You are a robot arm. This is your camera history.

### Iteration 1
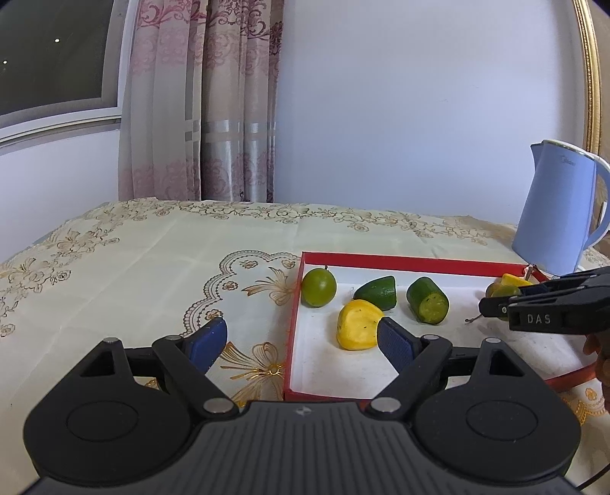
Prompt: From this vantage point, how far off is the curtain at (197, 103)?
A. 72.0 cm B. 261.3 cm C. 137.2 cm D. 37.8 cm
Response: A

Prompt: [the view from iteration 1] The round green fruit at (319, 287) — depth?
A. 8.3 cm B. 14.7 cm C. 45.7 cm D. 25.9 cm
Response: D


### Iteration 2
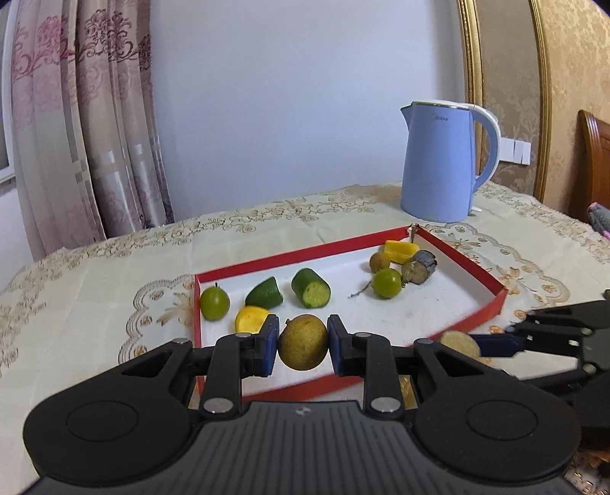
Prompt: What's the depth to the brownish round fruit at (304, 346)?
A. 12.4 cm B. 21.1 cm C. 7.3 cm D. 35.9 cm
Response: A

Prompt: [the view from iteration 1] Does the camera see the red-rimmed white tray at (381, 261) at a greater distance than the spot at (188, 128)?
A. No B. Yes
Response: A

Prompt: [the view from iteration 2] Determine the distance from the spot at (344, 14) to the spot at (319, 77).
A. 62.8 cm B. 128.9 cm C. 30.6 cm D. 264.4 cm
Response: C

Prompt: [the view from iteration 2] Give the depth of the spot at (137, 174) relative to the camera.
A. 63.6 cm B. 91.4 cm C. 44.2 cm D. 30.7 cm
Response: B

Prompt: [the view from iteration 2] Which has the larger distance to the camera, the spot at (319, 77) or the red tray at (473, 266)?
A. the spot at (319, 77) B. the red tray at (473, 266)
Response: A

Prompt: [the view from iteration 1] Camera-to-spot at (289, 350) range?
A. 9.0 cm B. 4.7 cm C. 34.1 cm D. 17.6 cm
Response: D

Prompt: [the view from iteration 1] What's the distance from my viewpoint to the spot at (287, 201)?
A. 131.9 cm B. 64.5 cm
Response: A

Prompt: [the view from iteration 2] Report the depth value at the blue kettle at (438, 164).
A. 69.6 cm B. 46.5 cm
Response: B

